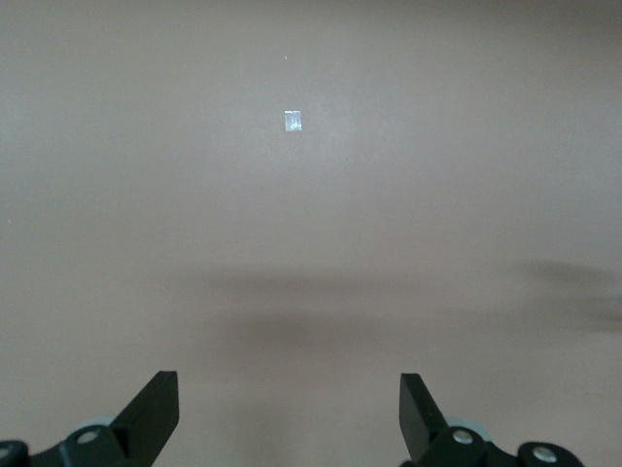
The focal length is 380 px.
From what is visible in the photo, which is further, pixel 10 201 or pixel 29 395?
pixel 29 395

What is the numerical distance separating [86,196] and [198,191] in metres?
0.177

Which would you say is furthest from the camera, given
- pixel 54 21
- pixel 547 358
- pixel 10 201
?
pixel 547 358

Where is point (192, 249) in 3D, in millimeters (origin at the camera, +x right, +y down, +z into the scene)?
(-193, 19, 600)

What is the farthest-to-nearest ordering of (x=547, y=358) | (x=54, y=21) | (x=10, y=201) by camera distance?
(x=547, y=358) → (x=10, y=201) → (x=54, y=21)

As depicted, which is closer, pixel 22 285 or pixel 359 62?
pixel 359 62

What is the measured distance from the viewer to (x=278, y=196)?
0.587 metres

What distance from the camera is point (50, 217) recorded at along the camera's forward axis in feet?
1.943

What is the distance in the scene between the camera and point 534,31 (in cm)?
55.0

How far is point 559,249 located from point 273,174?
0.472 metres

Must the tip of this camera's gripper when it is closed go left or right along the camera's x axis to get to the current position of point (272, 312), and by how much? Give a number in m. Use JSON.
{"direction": "left", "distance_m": 0.057}

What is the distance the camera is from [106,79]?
1.835 ft

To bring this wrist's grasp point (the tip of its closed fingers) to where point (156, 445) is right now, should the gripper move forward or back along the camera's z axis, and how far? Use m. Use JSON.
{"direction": "back", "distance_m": 0.035}

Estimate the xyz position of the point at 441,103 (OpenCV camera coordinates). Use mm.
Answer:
(193, -202, 566)

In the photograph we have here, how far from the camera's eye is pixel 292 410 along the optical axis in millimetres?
643

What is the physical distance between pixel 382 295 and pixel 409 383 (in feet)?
1.568

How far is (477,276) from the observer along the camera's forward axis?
608mm

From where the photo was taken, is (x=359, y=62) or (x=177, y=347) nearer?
(x=359, y=62)

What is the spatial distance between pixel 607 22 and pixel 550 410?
0.617m

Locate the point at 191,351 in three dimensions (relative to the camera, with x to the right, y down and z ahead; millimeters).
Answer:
(-204, 190, 627)

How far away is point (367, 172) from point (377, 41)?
192mm

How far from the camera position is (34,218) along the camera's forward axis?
592mm

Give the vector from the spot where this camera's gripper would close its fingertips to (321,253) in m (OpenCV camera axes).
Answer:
(0.022, -0.037, 0.437)

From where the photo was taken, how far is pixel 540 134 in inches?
22.56

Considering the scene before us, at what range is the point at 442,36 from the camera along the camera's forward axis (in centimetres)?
55.1

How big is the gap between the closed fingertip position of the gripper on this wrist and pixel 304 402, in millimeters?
524

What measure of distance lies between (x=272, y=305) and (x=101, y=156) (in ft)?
1.162
